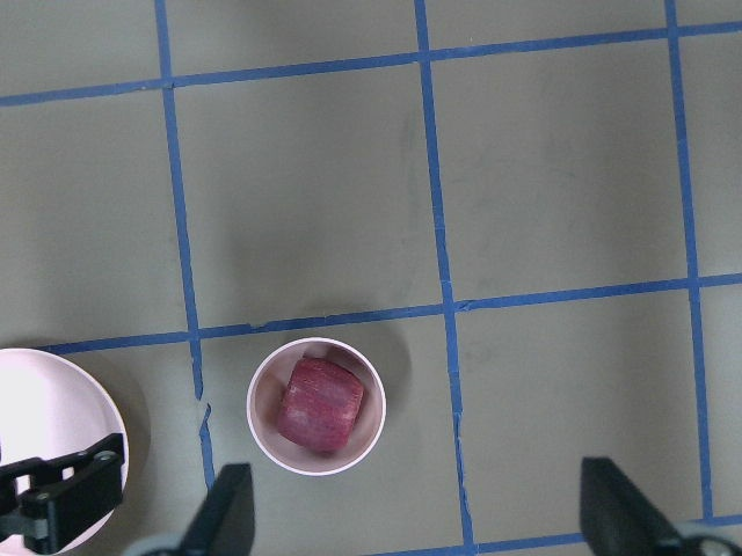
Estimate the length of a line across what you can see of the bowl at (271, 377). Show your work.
Real span ≈ 12.0 cm
Edges: (247, 406), (385, 406)
Span in the image = 385 - 247 = 138 px
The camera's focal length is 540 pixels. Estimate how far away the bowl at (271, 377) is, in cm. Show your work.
Depth = focal length * real span / span in the image = 540 * 12.0 / 138 = 47.0 cm
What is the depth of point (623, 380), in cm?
51.6
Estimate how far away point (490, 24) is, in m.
0.50
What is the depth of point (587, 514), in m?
0.14
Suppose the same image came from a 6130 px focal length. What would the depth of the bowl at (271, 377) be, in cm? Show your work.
Depth = focal length * real span / span in the image = 6130 * 12.0 / 138 = 533.0 cm
